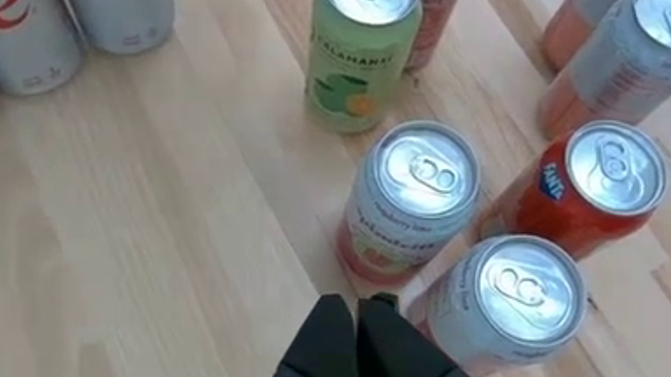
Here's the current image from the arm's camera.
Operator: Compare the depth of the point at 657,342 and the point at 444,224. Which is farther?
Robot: point at 657,342
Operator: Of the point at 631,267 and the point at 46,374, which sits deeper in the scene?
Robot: point at 631,267
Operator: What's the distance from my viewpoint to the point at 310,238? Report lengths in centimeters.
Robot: 39.9
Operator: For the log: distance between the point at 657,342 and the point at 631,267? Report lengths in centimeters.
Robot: 5.4
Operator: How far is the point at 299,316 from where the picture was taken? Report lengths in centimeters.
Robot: 33.1
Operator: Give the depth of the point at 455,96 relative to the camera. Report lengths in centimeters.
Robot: 45.8
